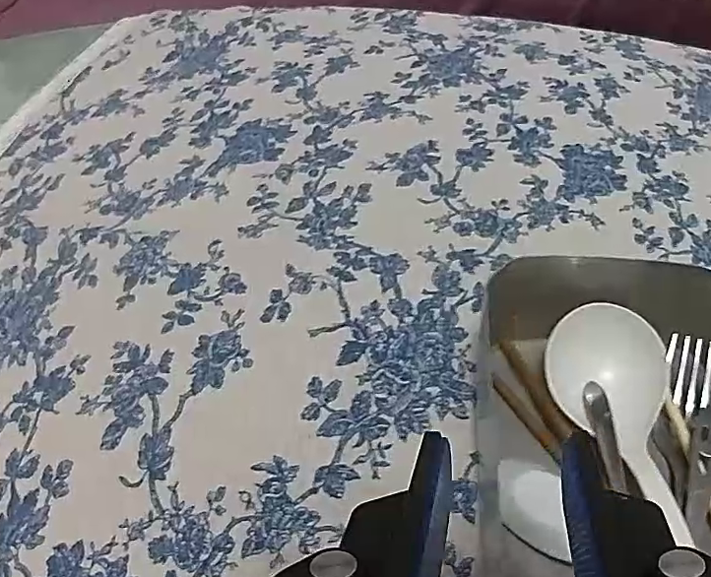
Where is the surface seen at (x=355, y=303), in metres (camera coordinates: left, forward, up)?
(0.000, 0.304, -0.008)

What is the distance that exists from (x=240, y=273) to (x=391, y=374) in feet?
0.340

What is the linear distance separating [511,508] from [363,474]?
0.201ft

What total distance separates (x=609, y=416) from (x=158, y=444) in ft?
0.646

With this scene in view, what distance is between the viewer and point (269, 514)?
22.9cm

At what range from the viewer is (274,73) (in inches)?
19.16

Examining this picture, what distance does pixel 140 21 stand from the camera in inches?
23.50

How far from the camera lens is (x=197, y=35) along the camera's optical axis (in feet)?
1.800

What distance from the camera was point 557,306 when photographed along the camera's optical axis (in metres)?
0.260

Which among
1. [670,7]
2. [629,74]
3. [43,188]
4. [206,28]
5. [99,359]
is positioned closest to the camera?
[99,359]

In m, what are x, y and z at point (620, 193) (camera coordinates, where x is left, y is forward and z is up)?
(-0.169, 0.361, 0.063)

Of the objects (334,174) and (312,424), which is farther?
(334,174)

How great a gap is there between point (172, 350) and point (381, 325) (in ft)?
0.343

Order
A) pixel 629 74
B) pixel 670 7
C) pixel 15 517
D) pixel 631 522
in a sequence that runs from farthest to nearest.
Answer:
pixel 670 7, pixel 629 74, pixel 15 517, pixel 631 522

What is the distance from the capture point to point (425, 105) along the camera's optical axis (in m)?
0.440

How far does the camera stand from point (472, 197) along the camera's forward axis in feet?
1.183

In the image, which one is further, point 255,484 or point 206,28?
point 206,28

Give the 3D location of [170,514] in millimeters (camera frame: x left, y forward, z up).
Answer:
(80, 231, -90)

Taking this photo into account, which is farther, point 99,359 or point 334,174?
point 334,174

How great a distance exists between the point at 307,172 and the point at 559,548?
0.273 metres

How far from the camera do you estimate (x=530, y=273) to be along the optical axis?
9.70 inches

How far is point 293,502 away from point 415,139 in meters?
0.264

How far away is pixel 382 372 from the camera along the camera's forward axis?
27.5 cm
